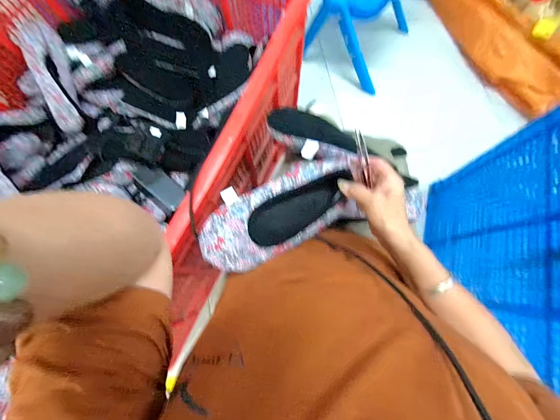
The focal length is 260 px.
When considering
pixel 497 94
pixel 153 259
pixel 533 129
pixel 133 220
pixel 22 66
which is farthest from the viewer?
pixel 497 94

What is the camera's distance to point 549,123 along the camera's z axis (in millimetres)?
543

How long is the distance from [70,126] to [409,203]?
2.743 ft

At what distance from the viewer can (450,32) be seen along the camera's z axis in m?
1.170

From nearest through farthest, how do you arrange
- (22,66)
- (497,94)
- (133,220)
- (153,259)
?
(133,220) → (153,259) → (22,66) → (497,94)

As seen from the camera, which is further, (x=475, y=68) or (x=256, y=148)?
(x=475, y=68)

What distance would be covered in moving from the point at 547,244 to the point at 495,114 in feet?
2.914

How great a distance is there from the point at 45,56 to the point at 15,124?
0.184 m

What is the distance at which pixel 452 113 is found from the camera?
1236 mm

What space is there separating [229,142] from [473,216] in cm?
68.7

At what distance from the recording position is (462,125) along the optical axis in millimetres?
1216

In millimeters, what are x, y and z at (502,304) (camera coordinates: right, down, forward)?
(475, 202, 553)

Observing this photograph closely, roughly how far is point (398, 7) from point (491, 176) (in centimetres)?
96.1

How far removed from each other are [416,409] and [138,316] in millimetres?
206

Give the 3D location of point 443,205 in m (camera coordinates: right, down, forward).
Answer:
(0.538, -0.016, 0.855)

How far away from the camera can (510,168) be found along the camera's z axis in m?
0.630

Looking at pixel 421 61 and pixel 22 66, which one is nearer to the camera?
pixel 22 66

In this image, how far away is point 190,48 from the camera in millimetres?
745

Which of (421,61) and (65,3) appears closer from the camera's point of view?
(65,3)

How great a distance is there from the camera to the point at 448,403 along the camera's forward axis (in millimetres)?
181

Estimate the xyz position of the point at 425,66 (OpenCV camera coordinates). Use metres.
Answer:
(0.702, -0.689, 1.249)

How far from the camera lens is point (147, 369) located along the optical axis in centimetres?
16.7

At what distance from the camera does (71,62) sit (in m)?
0.692
